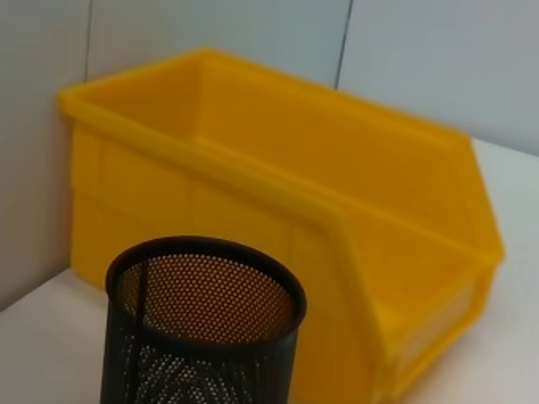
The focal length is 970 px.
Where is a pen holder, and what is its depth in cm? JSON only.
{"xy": [201, 369], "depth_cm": 36.9}
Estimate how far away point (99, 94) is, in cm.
55.8
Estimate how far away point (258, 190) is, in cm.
46.6
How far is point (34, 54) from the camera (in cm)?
52.3
